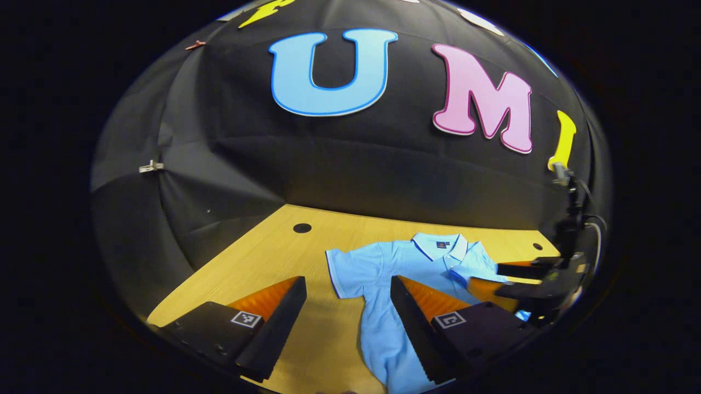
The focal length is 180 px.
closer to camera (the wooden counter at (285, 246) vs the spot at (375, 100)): The spot at (375, 100)
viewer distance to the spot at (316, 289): 285 millimetres
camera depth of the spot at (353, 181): 474 millimetres
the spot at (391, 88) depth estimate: 303 millimetres
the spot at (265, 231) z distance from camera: 439 millimetres
